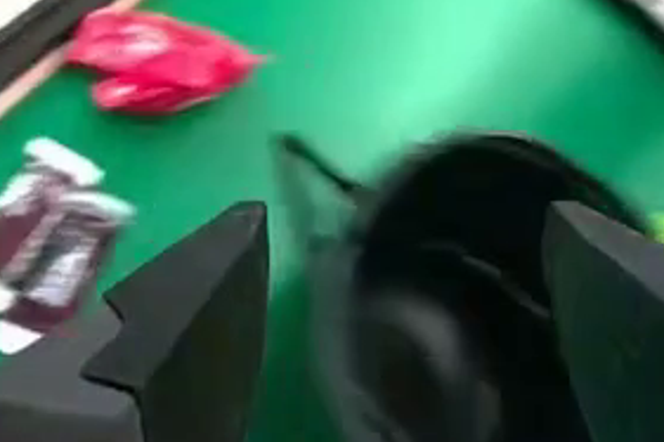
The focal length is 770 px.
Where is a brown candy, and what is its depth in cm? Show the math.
Location: (36, 256)
Edges: (37, 263), (86, 290)
Size in the image = √((86 − 37)² + (290 − 263)²) = 56 px
Real size ≈ 2.5 cm
Depth = focal length × real size / size in the image = 770 × 2.5 / 56 = 34.4 cm
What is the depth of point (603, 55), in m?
0.61
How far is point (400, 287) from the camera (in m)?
0.39
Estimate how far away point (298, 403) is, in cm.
36.4
